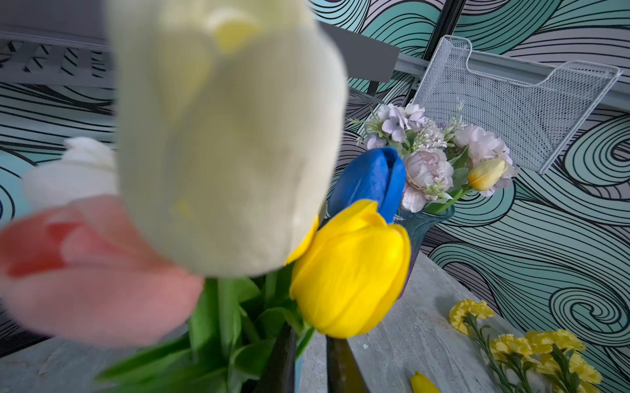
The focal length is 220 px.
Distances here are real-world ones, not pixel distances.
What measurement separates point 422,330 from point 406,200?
30.6cm

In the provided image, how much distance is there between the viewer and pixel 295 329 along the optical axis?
0.085 metres

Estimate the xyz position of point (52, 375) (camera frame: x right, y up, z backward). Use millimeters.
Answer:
(-323, -204, -273)

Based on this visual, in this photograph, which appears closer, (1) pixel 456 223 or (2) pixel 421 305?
(2) pixel 421 305

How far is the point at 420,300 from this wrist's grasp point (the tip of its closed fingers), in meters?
0.468

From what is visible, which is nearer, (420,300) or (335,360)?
(335,360)

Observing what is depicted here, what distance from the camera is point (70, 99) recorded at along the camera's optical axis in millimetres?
236

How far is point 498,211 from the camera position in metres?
0.506

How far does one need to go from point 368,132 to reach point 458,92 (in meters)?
0.261

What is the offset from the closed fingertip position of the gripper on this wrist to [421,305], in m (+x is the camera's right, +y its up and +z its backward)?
(0.231, -0.156, -0.368)

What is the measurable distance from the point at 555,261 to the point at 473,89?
370 mm

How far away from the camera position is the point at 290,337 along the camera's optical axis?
8.0 cm

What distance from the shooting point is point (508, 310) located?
0.528m

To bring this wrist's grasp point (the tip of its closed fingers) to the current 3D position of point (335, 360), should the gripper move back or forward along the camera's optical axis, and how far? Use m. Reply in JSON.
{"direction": "back", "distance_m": 0.026}

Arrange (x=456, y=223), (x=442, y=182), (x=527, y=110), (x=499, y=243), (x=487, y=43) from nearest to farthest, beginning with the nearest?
1. (x=442, y=182)
2. (x=527, y=110)
3. (x=487, y=43)
4. (x=499, y=243)
5. (x=456, y=223)

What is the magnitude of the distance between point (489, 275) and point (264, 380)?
2.208 feet

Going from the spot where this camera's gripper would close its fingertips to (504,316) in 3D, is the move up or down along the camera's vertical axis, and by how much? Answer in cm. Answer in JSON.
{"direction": "down", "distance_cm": 21.5}

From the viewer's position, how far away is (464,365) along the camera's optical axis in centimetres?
38.2

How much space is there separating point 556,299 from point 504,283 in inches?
3.29

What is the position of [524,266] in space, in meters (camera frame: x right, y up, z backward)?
(0.476, -0.136, -0.489)

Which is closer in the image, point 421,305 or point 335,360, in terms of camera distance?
point 335,360

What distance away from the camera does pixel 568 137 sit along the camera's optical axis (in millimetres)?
345

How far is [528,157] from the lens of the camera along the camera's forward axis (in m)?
0.380

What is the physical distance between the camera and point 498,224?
0.510 m

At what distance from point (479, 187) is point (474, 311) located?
0.253m

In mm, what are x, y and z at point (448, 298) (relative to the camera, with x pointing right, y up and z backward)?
(305, -204, -488)

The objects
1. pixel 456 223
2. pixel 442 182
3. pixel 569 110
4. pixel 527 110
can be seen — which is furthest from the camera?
pixel 456 223
